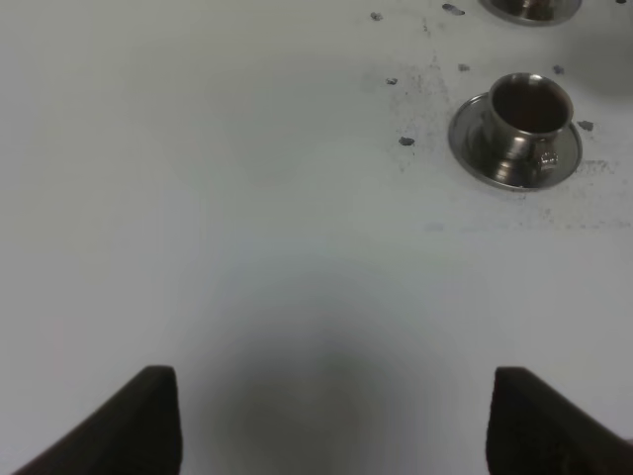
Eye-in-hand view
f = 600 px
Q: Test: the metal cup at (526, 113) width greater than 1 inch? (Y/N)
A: Y
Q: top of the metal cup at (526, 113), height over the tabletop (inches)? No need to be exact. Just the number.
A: 2
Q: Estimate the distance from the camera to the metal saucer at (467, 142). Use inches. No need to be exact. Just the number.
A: 17
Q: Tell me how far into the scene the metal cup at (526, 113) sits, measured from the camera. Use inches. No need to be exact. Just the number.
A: 17
